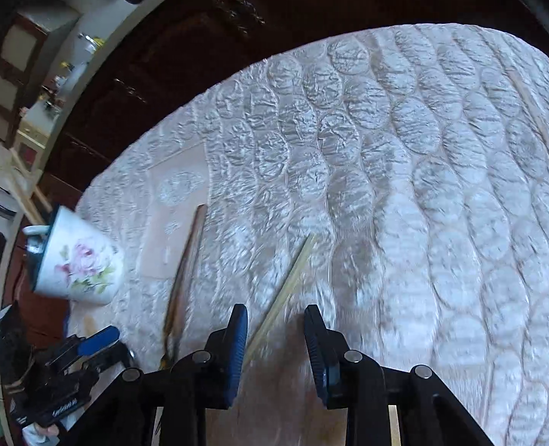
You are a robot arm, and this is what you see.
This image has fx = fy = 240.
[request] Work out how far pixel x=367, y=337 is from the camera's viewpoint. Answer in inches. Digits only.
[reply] 4.0
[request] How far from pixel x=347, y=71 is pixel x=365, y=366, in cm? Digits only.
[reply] 19.0
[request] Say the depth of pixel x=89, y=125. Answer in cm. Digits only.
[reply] 65.7
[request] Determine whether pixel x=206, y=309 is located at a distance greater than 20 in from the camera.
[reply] No
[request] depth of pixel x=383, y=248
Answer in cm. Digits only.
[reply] 12.0
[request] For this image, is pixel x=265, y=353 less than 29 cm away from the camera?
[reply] Yes
